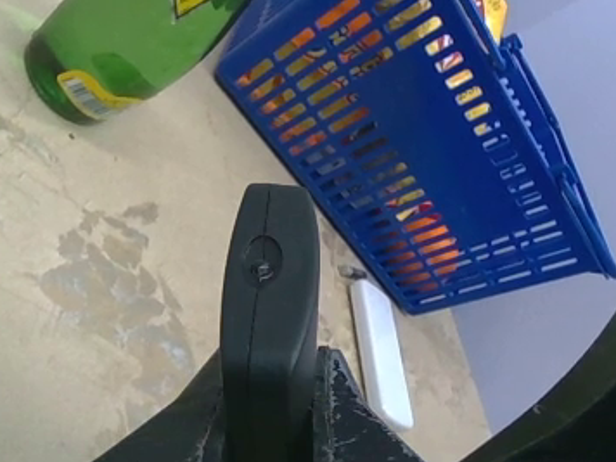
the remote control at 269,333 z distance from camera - 3.7 inches
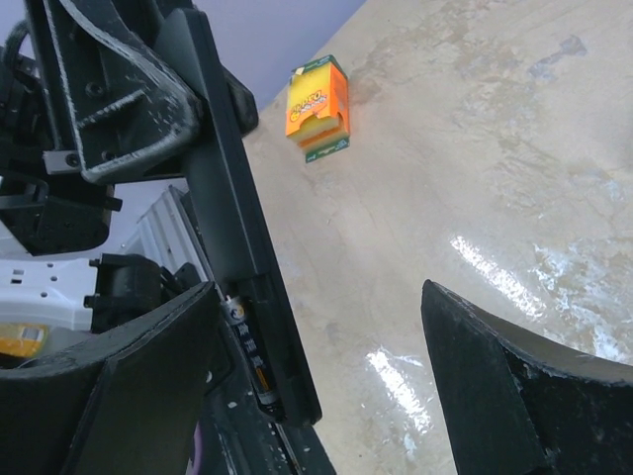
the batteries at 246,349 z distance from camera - 5.7 inches
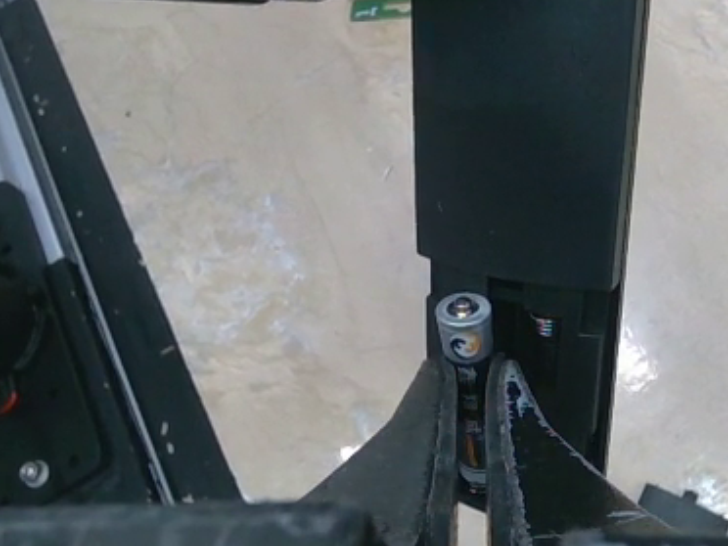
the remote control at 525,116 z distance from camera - 4.7 inches
